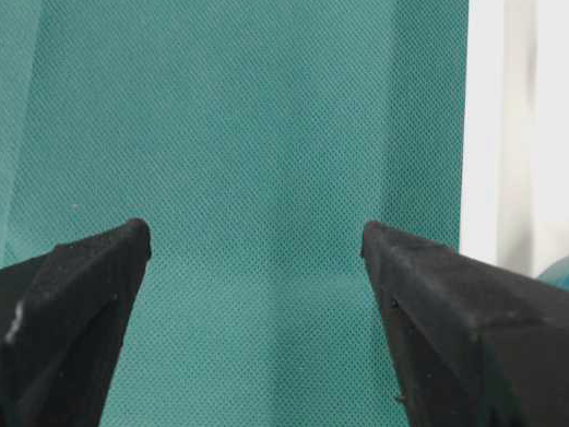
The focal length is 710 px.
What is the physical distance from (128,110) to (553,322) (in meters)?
0.169

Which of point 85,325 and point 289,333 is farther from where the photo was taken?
point 289,333

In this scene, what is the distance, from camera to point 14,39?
22.6 cm

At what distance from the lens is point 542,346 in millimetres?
85

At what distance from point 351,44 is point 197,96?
0.056 metres

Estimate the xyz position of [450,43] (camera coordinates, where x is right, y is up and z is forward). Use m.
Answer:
(0.058, 0.060, 0.249)

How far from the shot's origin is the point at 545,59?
252 millimetres

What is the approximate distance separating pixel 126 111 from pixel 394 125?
9.0 centimetres

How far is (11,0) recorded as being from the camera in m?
0.228

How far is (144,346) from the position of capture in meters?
0.221

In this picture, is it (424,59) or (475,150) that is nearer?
(475,150)

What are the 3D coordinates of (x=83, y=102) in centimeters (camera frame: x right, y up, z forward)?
(-6.5, 3.6, 22.7)

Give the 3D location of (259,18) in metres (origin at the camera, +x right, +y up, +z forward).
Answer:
(-0.009, 0.066, 0.240)

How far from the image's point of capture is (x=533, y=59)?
25.2 cm

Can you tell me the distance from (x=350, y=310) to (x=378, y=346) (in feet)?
0.049

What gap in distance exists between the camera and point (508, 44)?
0.822ft

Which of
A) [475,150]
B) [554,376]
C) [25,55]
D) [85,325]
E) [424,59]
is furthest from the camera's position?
[424,59]

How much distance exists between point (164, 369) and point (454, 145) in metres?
0.122

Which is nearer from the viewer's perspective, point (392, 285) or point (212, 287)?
point (392, 285)

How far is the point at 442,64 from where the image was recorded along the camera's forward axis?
9.75 inches

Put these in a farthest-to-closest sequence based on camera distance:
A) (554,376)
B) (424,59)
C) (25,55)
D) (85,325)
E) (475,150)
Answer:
(424,59) → (25,55) → (475,150) → (85,325) → (554,376)

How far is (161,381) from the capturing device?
0.220 meters

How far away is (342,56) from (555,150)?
0.080 metres
